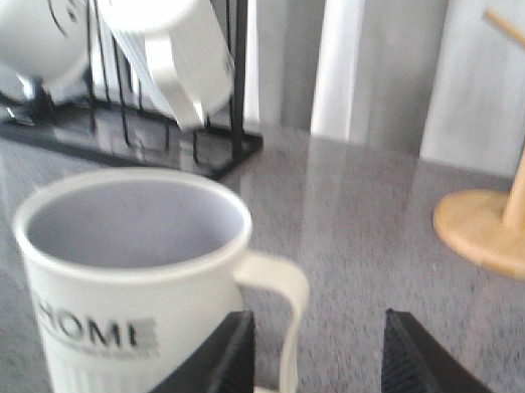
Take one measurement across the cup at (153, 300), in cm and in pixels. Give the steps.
Physical span ≈ 9.8 cm
Endpoints: (34, 307), (308, 291)
Span in the image = √((308 - 34)² + (307 - 291)²) = 274 px
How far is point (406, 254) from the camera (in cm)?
38.2
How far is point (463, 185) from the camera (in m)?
0.515
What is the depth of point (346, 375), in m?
0.265
